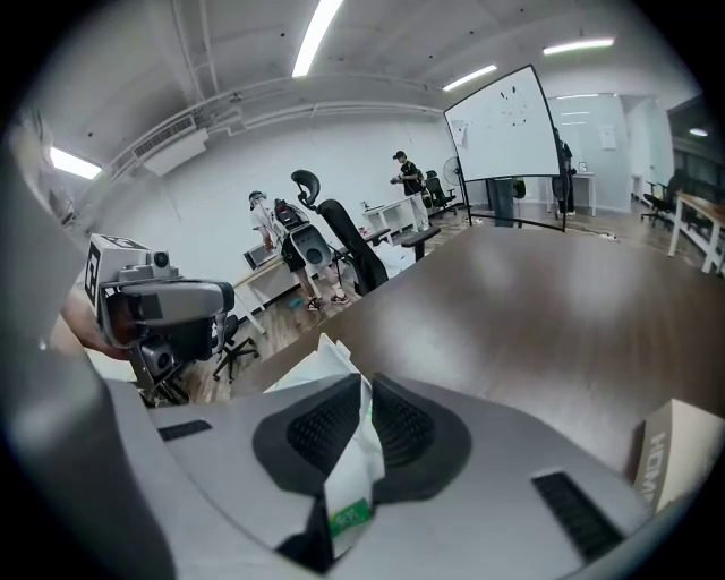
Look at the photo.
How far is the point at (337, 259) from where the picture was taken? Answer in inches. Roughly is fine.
approximately 95 inches
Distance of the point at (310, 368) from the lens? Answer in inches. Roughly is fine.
approximately 7 inches
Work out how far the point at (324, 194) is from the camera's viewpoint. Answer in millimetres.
approximately 2904 millimetres
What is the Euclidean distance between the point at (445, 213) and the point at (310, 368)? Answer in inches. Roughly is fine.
approximately 202 inches
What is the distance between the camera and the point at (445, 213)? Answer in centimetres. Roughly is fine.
approximately 421 centimetres
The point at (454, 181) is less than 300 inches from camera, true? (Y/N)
Y
